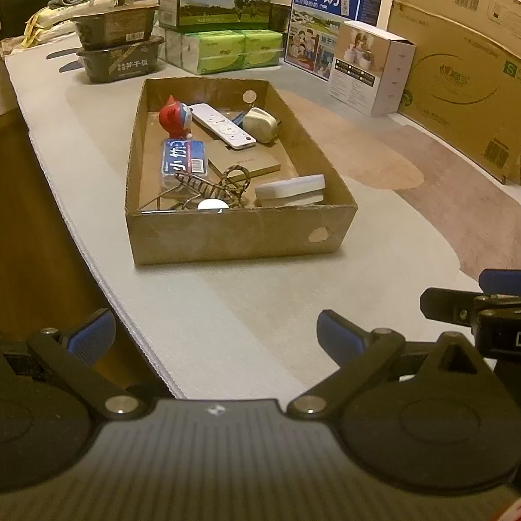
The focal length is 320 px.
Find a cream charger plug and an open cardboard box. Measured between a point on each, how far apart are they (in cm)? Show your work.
Cream charger plug: at (259, 124), depth: about 44.4 cm
Open cardboard box: at (242, 232), depth: about 28.3 cm
Difference in the image plane: about 16.3 cm
Depth difference = 44.4 - 28.3 = 16.1 cm
Straight-line distance = sqrt(difference in the image plane^2 + depth difference^2) = sqrt(16.3^2 + 16.1^2) = 22.9 cm
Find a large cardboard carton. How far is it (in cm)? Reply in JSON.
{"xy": [473, 87], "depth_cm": 45.4}
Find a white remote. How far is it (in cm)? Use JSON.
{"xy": [222, 124], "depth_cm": 46.3}
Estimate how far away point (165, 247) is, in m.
0.285
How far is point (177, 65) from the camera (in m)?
0.720
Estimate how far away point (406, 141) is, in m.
0.540
